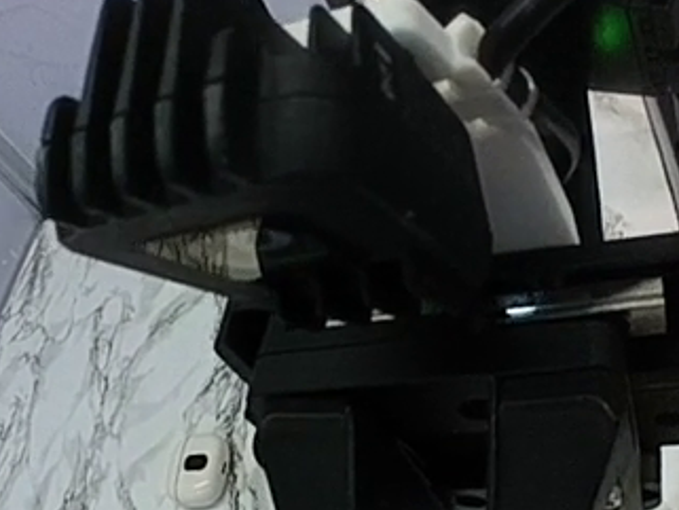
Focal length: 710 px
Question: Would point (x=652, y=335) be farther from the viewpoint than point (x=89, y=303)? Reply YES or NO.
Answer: NO

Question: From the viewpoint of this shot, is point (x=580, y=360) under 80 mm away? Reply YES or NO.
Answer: NO

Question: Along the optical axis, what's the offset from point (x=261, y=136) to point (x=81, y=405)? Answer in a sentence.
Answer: Compared with point (x=261, y=136), point (x=81, y=405) is farther from the lens by 542 mm.

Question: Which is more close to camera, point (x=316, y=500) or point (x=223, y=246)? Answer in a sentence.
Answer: Of the two, point (x=316, y=500) and point (x=223, y=246), the one nearest the camera is point (x=223, y=246).

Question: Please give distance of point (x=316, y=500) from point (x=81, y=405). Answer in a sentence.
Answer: The distance separating point (x=316, y=500) and point (x=81, y=405) is roughly 539 mm.

